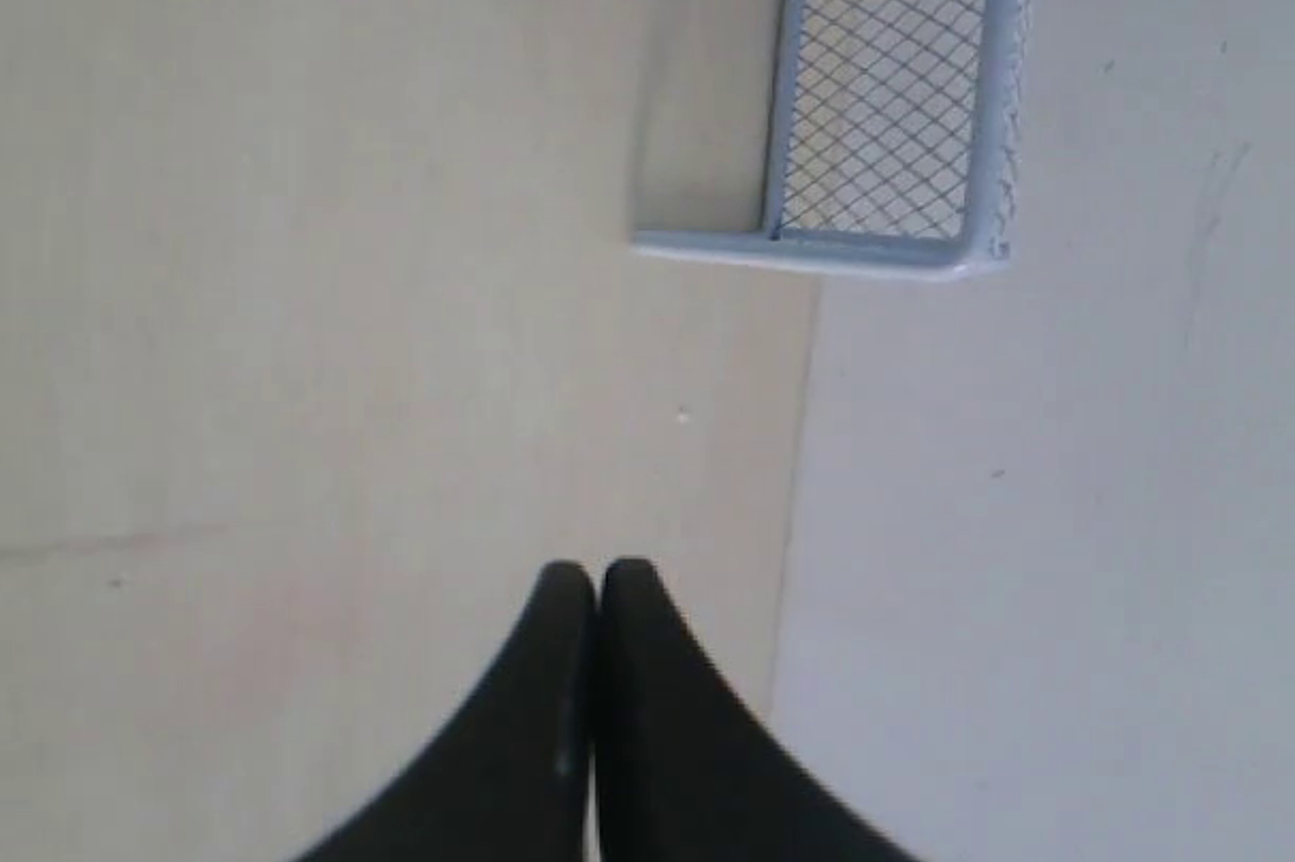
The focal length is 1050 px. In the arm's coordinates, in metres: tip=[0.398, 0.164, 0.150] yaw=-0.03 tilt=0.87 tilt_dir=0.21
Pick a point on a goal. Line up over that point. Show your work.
Goal: at (826, 248)
Going straight down, the gripper lands at: (8, 406)
Offset right in the image: about 0.198 m
Offset up in the image: about 0.031 m
Image right, in the arm's axes = (cos(yaw), sin(yaw)) = (cos(-0.03), sin(-0.03)) = (1.000, -0.030)
Image up, in the arm's axes = (-sin(yaw), cos(yaw)) = (0.030, 1.000)
Move = offset right * image right + offset up * image up = 0.198 * (1.000, -0.030) + 0.031 * (0.030, 1.000) = (0.199, 0.025) m
New position = tip + move = (0.398, 0.164) + (0.199, 0.025) = (0.597, 0.189) m
Length of the move = sqrt(0.199^2 + 0.025^2) = 0.201 m
Already lined up (within 0.02 m)? 0.201 >= 0.02, so no
